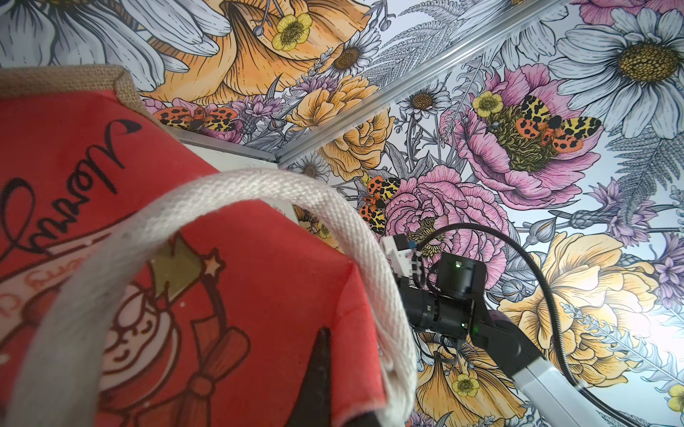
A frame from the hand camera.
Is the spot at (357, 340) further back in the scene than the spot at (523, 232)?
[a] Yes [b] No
b
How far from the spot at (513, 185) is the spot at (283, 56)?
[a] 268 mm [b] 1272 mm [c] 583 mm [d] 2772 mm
c
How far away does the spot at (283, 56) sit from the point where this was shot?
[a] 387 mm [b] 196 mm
a
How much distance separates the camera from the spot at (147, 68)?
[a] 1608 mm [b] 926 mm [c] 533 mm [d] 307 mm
d
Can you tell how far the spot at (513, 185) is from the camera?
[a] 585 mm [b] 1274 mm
a
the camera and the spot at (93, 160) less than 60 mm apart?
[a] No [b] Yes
a
